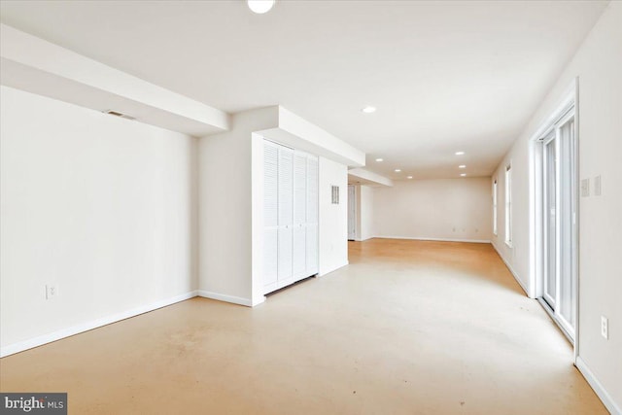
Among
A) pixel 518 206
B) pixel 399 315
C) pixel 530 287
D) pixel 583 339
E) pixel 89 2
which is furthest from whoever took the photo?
pixel 518 206

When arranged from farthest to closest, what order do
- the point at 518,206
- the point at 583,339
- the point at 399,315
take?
1. the point at 518,206
2. the point at 399,315
3. the point at 583,339

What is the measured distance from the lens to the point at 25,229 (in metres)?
2.59

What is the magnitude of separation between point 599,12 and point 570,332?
2693 millimetres

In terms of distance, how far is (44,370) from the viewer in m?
2.24

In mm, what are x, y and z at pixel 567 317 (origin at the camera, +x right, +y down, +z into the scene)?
(2657, 1139, 3086)

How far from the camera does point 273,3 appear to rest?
1768 mm

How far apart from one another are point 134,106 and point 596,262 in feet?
13.1

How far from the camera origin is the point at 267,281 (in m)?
4.16

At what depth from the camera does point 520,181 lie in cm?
485

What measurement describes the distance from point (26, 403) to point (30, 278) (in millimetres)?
1146

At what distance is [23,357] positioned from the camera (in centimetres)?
244

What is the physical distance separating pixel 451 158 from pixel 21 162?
7.52 metres

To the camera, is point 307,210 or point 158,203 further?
point 307,210

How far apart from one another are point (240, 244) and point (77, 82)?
2306 millimetres

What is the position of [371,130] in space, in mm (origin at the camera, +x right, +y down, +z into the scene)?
(955, -1207, 4676)

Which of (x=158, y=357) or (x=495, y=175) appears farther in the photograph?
(x=495, y=175)

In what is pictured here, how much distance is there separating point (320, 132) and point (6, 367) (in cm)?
411

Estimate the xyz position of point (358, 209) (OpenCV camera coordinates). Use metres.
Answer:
(1.79, 0.07, 11.28)

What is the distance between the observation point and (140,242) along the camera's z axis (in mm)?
3545

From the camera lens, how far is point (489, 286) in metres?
4.73

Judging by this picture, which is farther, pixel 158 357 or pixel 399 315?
pixel 399 315

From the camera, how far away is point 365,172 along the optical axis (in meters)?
9.08
